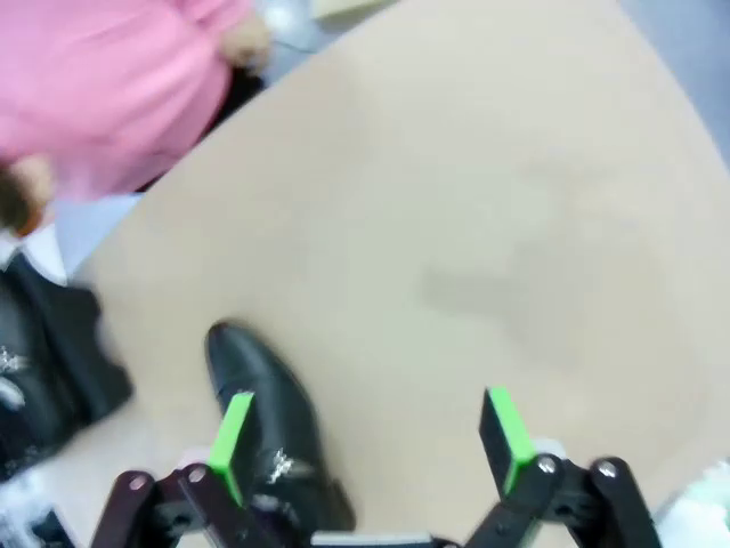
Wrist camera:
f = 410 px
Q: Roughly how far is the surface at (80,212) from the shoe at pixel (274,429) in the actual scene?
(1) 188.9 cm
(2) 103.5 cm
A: 1
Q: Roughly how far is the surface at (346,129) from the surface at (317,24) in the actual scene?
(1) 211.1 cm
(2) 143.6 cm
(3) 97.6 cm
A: 3
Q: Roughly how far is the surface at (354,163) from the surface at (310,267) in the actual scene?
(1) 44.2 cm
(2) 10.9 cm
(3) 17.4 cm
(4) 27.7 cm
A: 2
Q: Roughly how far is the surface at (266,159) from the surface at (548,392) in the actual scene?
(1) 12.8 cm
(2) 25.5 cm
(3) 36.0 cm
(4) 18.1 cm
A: 3
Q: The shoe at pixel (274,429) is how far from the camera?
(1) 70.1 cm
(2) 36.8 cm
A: 2
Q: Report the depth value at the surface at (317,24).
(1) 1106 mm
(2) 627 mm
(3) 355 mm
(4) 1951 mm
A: 1
